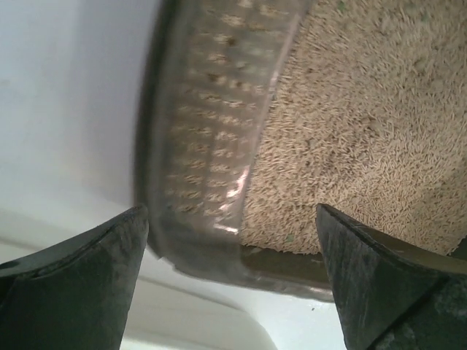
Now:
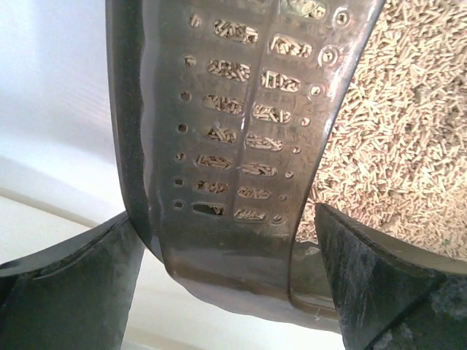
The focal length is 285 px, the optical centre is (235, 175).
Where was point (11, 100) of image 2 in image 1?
[53, 176]
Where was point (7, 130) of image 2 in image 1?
[46, 197]
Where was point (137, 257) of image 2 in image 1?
on the gripper
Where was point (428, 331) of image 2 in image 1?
on the gripper
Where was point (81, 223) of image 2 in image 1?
hidden
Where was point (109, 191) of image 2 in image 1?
hidden
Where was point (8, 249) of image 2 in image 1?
hidden
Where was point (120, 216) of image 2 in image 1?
on the gripper
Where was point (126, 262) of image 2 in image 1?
on the gripper
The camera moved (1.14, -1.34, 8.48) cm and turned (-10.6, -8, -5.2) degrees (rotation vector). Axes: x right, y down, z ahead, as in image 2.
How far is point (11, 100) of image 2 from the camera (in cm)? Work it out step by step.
Same point in image 1: (53, 176)
Lens distortion: small
With the camera's turn undone = (53, 176) rotated by (10.6, 8, 5.2) degrees = (105, 111)
Disparity in x = 105 - 11 = 94 px
Pixels from centre = 105 - 235 = -130 px
Depth = (focal length * move right - pixels from centre * move ahead) / disparity = (285 * 1.14 - (-130) * 8.48) / 94 = (324.9 - (-1102.4)) / 94 = 1427.3 / 94 = 15.2 cm
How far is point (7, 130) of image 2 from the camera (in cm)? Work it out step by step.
Same point in image 1: (46, 197)
Lens distortion: small
With the camera's turn undone = (46, 197) rotated by (10.6, 8, 5.2) degrees = (99, 130)
Disparity in x = 99 - 7 = 92 px
Pixels from centre = 99 - 235 = -136 px
Depth = (focal length * move right - pixels from centre * move ahead) / disparity = (285 * 1.14 - (-136) * 8.48) / 92 = (324.9 - (-1153.28)) / 92 = 1478.18 / 92 = 16.1 cm
